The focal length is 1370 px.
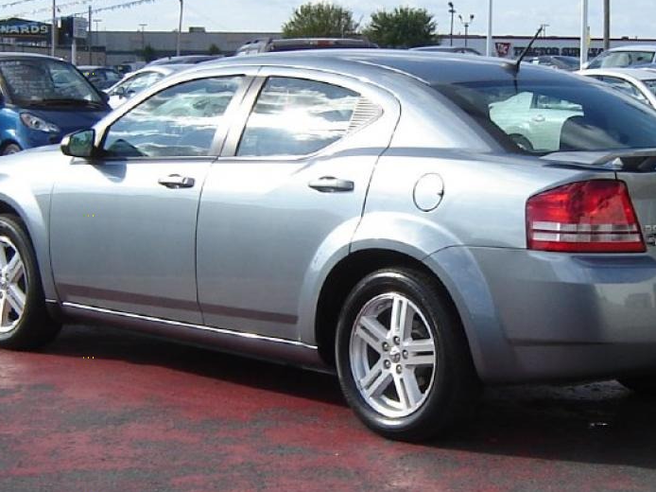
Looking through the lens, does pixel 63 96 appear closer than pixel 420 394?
No

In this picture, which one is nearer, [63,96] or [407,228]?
[407,228]

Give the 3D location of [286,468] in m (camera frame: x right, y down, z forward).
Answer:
(-0.16, 0.85, 5.23)

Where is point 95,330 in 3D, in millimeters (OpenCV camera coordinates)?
(-1367, 499, 8133)

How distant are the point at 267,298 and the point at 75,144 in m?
1.56

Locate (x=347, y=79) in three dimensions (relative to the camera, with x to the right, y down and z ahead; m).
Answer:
(0.09, -0.73, 6.05)

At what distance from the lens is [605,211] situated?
507 cm

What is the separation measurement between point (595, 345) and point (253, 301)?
165 cm

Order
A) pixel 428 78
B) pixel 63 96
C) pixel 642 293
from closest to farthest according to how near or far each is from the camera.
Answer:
pixel 642 293 < pixel 428 78 < pixel 63 96

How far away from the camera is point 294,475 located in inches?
202

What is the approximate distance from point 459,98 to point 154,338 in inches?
99.1

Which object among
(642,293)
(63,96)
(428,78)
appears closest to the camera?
(642,293)

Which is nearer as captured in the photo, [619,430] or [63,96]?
[619,430]

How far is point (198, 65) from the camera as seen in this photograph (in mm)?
6822

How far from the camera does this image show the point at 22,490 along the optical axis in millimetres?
4941

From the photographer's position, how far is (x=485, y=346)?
5.23m

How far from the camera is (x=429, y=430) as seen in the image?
5.45 meters

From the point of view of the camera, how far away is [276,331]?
19.7 feet

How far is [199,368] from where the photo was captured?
7048 millimetres

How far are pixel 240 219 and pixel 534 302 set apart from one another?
1.57 metres

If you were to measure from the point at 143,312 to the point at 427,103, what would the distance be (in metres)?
1.82

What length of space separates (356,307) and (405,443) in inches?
23.3

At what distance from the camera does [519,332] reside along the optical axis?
5145mm
